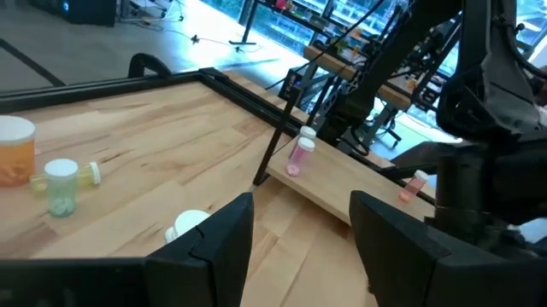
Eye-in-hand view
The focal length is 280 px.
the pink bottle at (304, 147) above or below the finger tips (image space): above
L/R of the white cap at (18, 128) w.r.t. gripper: left
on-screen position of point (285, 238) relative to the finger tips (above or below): below
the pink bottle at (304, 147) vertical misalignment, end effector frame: 75 mm down
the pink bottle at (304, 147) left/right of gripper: right
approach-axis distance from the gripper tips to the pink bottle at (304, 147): 300 mm
